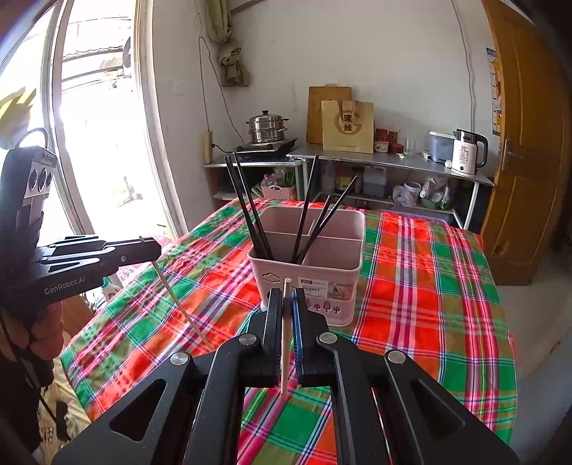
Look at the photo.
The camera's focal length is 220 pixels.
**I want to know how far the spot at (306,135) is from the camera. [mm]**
~1472 mm

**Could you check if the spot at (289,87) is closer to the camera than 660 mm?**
no

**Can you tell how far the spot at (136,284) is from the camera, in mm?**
~405 mm

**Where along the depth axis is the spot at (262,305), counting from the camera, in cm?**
~34.8 cm

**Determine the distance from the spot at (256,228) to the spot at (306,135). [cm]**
~139.2 cm

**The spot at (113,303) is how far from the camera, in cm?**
~35.3 cm

